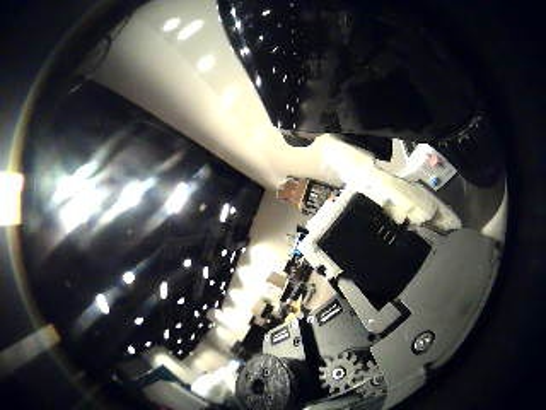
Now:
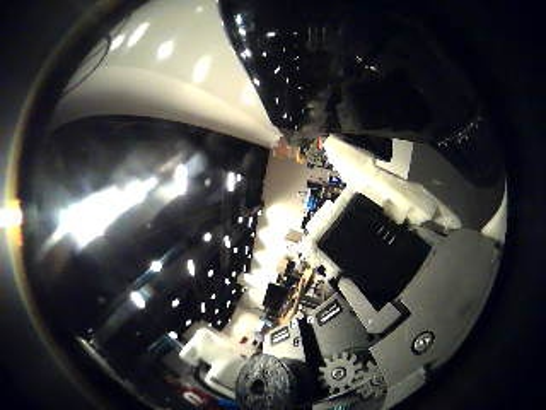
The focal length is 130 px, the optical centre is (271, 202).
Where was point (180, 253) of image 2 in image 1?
[156, 272]
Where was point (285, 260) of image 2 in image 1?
[263, 303]
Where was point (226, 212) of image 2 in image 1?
[211, 241]
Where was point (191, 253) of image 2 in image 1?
[168, 275]
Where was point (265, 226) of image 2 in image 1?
[246, 264]
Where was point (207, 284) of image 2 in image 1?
[175, 311]
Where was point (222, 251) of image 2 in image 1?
[198, 281]
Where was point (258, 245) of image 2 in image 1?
[236, 282]
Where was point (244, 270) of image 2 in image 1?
[216, 306]
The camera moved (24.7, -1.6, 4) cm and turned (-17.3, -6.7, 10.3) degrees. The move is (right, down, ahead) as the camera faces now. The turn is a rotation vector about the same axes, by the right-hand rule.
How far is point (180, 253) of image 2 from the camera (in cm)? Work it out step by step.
Match in image 1: (156, 272)
Lens distortion: too large to triangulate
Estimated depth: about 309.3 cm
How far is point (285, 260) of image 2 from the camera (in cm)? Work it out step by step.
Match in image 1: (263, 303)
Lens distortion: too large to triangulate
Estimated depth: about 559.9 cm
